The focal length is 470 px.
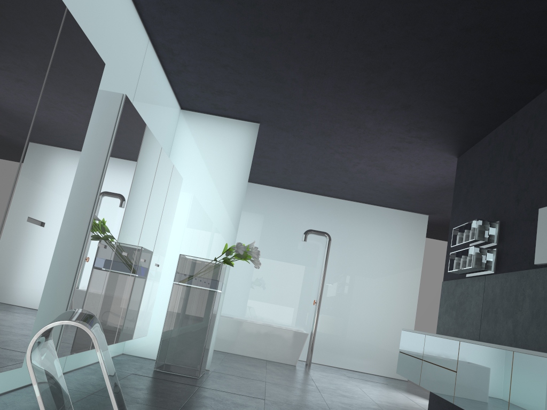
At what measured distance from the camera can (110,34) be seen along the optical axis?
445 centimetres

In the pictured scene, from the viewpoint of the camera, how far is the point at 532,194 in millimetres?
4875

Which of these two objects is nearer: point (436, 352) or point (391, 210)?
point (436, 352)

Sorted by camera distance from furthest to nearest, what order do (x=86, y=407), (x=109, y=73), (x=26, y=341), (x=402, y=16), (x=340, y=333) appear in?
1. (x=340, y=333)
2. (x=109, y=73)
3. (x=402, y=16)
4. (x=86, y=407)
5. (x=26, y=341)

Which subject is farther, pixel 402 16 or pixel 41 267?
pixel 402 16

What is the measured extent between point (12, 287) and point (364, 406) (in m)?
4.83

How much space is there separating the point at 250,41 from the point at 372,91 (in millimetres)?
1609

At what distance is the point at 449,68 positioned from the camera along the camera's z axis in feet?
16.2

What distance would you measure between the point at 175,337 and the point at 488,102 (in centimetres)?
473

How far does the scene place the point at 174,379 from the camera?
18.5 ft

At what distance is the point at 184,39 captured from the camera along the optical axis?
17.6 ft

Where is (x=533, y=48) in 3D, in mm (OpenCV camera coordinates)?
(2396, -1535, 4366)

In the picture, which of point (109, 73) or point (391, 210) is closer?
point (109, 73)

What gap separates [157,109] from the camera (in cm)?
626

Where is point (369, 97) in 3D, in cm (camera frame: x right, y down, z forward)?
(120, -147, 590)

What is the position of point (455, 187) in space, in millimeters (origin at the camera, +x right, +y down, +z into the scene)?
(2762, -420, 7191)

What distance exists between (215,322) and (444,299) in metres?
3.26

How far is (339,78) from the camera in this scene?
5571mm

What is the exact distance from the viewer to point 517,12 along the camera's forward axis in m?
3.94

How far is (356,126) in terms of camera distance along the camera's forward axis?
6.84m

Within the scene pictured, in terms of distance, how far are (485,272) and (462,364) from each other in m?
1.86

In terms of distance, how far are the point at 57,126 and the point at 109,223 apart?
1369mm

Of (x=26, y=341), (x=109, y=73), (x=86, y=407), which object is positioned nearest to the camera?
(x=26, y=341)
